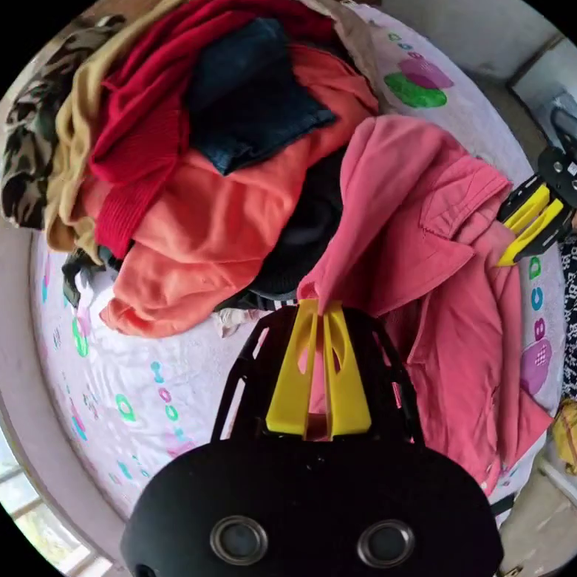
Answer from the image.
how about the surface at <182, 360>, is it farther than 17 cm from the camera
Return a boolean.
true

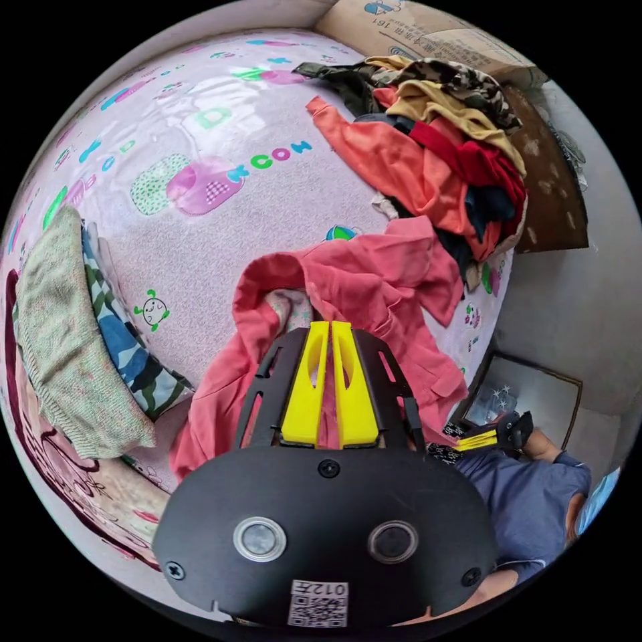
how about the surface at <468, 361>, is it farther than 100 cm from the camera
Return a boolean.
false

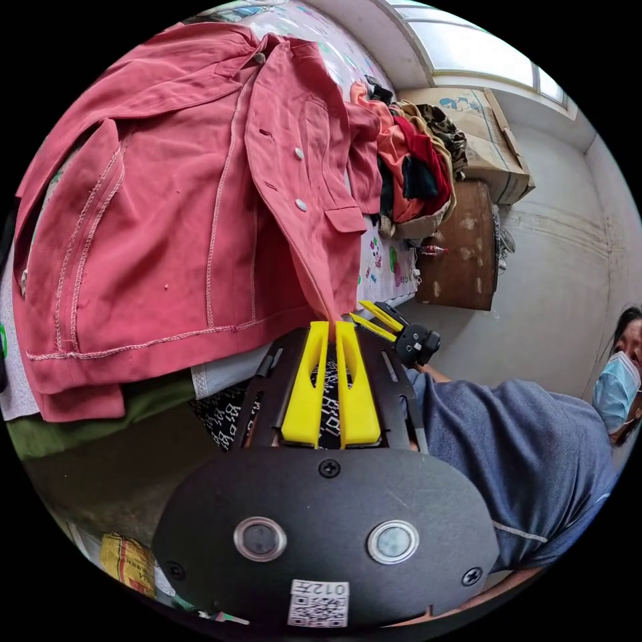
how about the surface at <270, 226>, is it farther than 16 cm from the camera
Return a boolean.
true

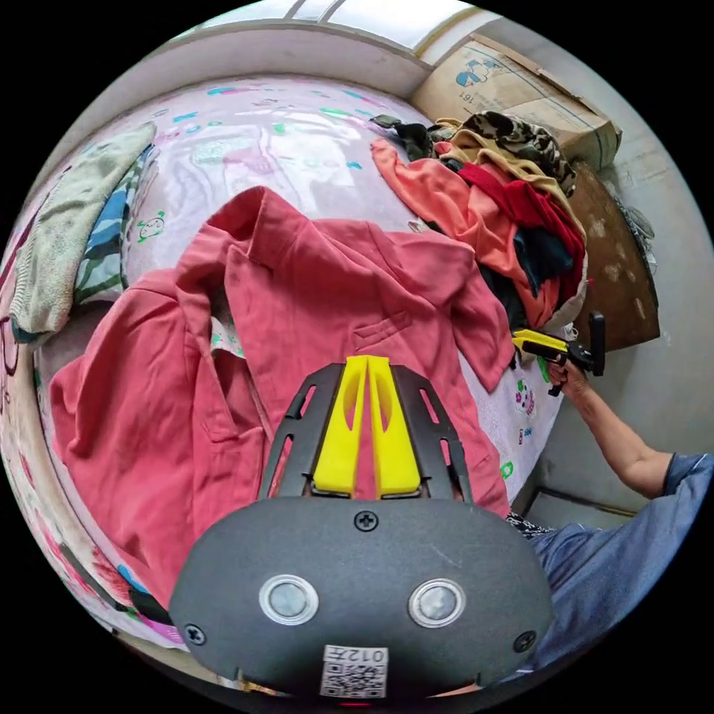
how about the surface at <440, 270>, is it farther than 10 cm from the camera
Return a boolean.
true

